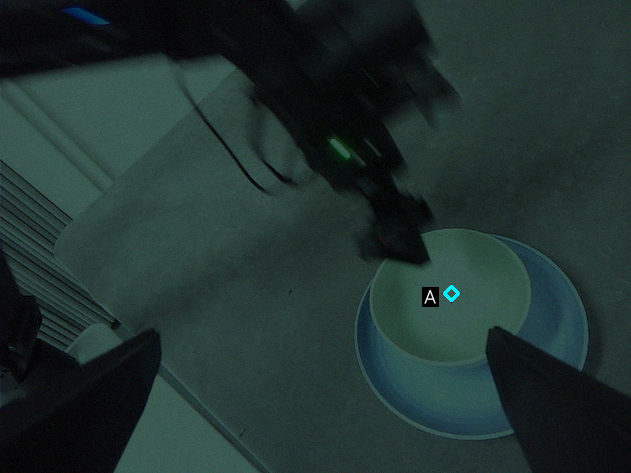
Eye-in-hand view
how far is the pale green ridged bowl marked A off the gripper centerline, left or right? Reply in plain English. Estimate: 0.127 m right.
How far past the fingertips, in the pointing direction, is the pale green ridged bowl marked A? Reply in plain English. 0.289 m.
